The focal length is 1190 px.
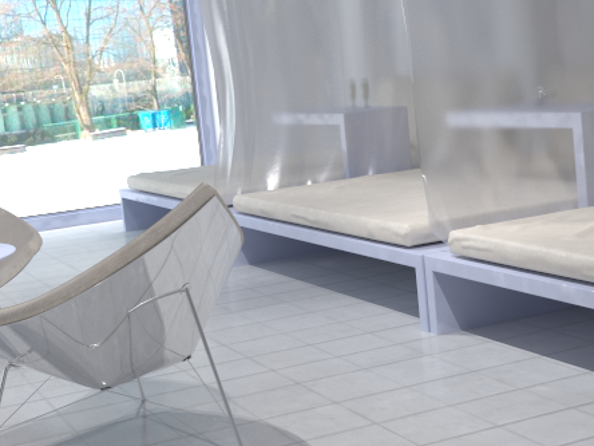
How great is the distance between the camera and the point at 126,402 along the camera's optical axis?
3.95 metres

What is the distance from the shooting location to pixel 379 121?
269 inches

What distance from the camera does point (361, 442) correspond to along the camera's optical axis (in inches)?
129

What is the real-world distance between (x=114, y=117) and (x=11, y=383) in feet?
21.9

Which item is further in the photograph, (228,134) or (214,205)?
(228,134)

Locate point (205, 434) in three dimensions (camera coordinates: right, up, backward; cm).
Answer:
(-27, -62, -350)

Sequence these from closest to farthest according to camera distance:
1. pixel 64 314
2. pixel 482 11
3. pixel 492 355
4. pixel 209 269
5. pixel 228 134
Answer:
pixel 64 314 < pixel 209 269 < pixel 492 355 < pixel 482 11 < pixel 228 134

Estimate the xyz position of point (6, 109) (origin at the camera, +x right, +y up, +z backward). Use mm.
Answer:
(-2546, 996, -10461)

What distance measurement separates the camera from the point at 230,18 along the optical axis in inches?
250

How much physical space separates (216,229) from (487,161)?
1585 mm

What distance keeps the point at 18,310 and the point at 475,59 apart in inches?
83.9

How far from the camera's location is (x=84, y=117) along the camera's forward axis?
423 inches

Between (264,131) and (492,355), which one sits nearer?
(492,355)

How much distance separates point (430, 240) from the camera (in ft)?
15.1

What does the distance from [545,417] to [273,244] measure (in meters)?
3.33

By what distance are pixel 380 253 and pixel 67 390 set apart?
135cm

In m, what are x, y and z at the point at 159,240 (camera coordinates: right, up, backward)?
(-0.36, -0.05, -3.12)

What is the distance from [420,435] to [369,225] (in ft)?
5.38

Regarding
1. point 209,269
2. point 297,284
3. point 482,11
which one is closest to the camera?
point 209,269

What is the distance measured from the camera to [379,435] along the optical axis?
131 inches

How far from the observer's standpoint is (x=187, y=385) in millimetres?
4087

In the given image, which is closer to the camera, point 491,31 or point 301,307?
point 491,31

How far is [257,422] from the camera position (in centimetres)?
357
